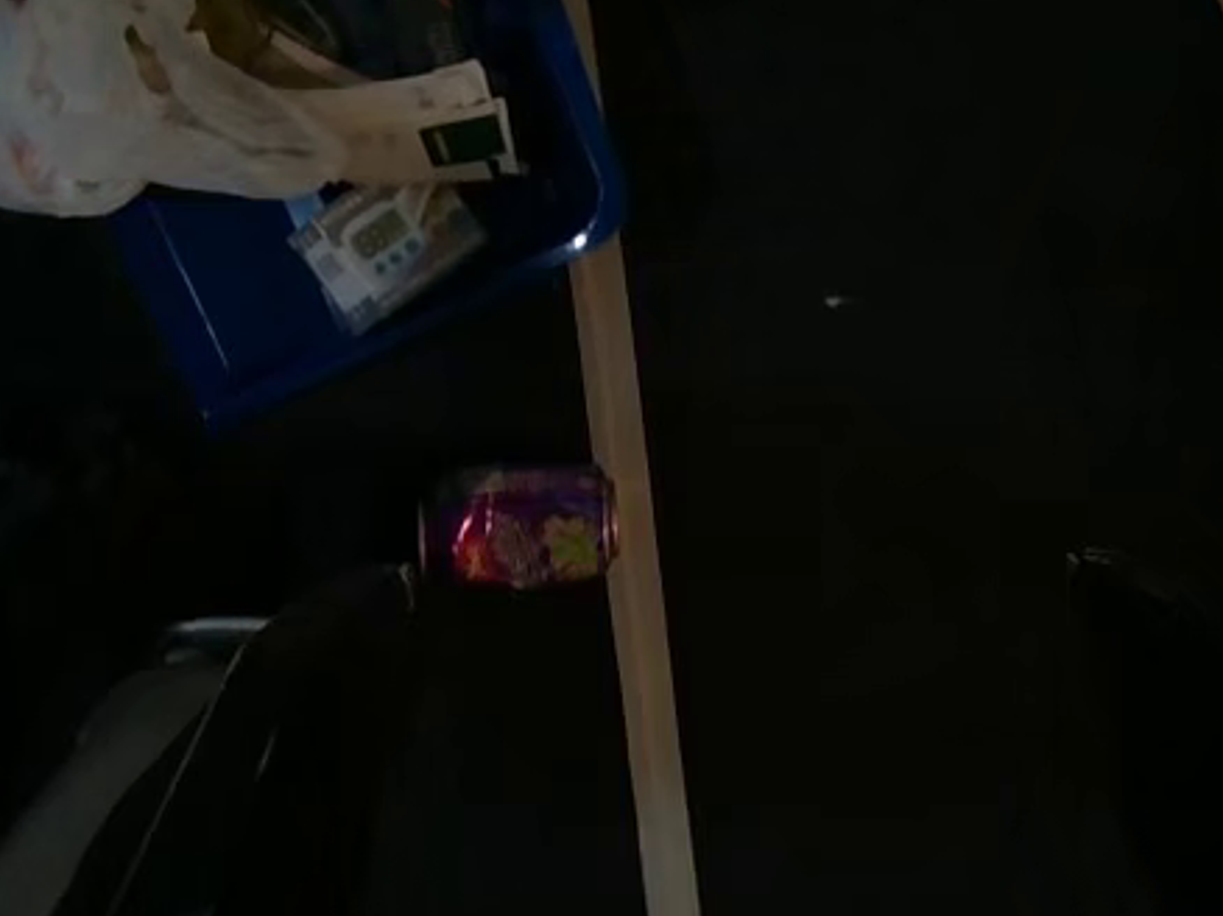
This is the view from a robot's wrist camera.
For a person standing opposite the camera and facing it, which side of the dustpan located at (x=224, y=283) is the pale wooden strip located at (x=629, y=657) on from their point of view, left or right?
Left.
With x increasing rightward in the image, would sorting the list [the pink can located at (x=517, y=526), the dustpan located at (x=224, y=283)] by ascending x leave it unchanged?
No.
